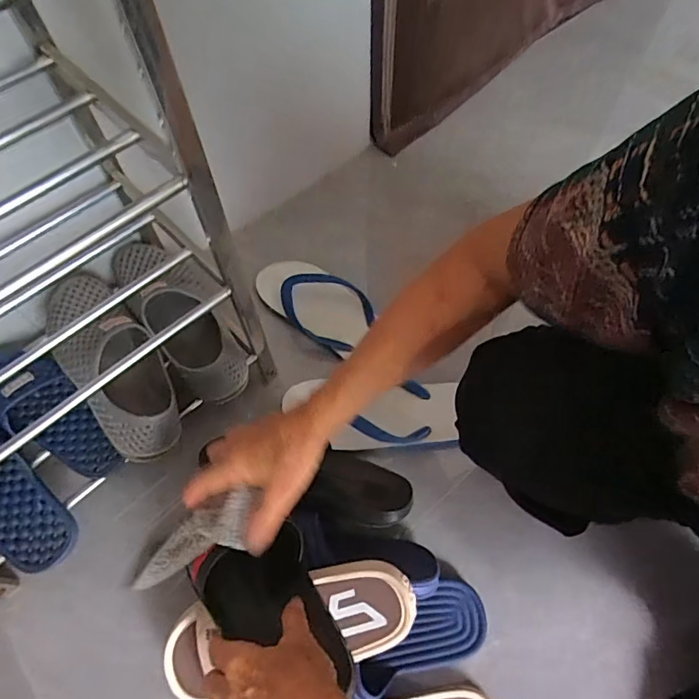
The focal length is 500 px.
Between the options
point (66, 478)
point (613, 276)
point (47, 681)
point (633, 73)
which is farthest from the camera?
point (633, 73)

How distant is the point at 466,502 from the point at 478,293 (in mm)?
344

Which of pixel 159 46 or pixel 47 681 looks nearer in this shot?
pixel 159 46

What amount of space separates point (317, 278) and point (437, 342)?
34.8 centimetres

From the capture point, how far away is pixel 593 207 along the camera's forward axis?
0.250m

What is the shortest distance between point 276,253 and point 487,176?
39.2 cm

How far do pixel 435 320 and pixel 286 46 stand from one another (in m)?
0.688

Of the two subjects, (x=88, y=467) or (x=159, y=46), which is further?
(x=88, y=467)

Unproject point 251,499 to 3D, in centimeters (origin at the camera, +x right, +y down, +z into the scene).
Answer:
(-8.2, 12.6, 42.1)

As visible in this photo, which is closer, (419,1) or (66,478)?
(66,478)

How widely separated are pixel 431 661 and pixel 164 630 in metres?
0.288

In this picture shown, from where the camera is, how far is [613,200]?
23.6cm

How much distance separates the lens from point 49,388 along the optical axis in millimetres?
596

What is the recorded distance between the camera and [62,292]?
0.601 m

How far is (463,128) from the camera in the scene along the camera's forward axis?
0.905 meters

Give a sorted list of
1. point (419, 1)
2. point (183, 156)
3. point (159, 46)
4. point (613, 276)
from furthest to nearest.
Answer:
point (419, 1) > point (183, 156) > point (159, 46) > point (613, 276)

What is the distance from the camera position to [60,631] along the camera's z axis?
54.7 centimetres

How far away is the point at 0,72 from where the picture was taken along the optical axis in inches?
18.57

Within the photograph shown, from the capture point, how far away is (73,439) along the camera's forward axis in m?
0.576

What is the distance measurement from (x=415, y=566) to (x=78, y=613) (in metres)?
0.377

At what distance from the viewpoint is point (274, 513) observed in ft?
1.331

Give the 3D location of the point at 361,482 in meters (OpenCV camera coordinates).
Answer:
(0.013, 0.150, 0.567)

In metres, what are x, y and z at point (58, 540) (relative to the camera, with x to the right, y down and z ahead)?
(-0.308, 0.202, 0.532)
